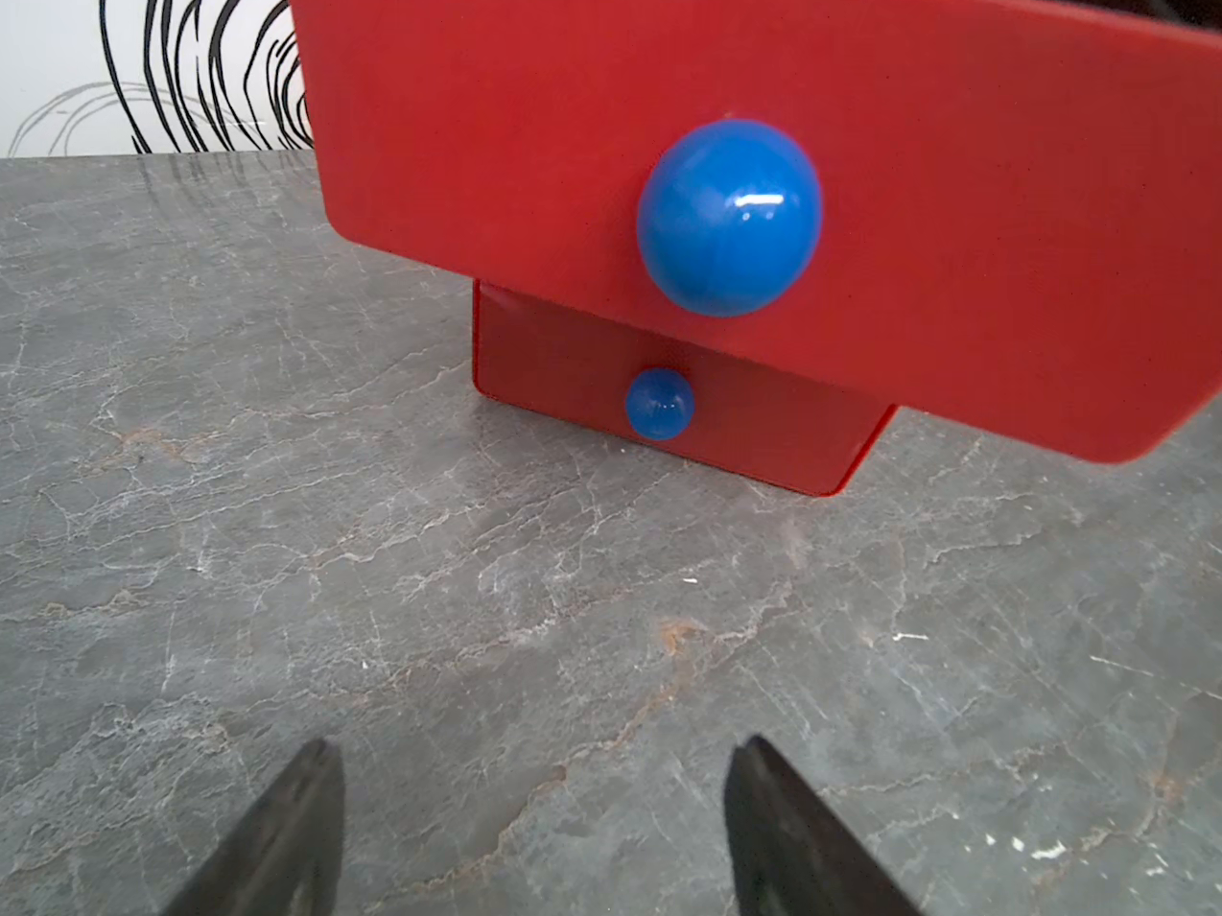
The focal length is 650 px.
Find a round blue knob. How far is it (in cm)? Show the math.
Pixel: (732, 188)
Opposite edges: (638, 218), (820, 218)
Span in pixels = 820 - 638 = 182 px
Real span ≈ 2.9 cm
Depth = focal length · real span / span in pixels = 650 · 2.9 / 182 = 10.4 cm
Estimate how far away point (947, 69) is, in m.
0.097
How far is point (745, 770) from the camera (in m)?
0.087
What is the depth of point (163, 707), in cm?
22.3
